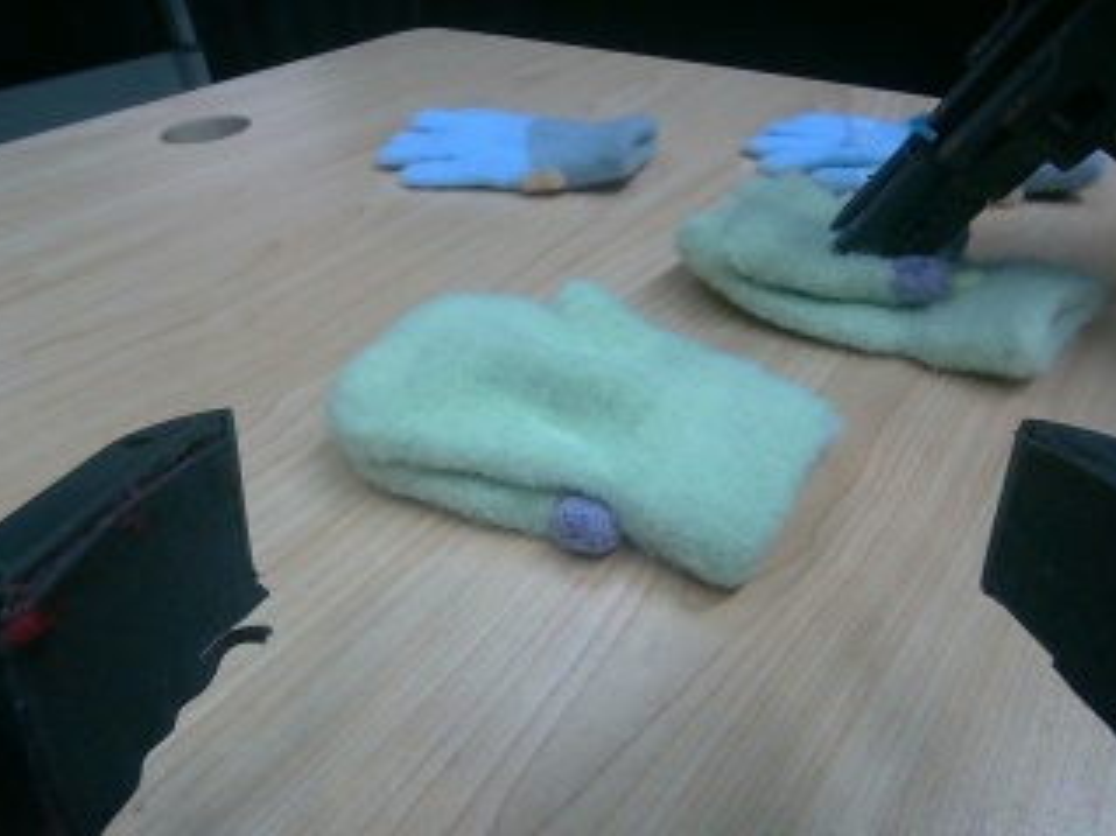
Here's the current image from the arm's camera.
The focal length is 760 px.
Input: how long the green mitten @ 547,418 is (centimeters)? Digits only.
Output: 10.6
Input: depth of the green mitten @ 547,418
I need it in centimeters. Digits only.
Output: 17.6
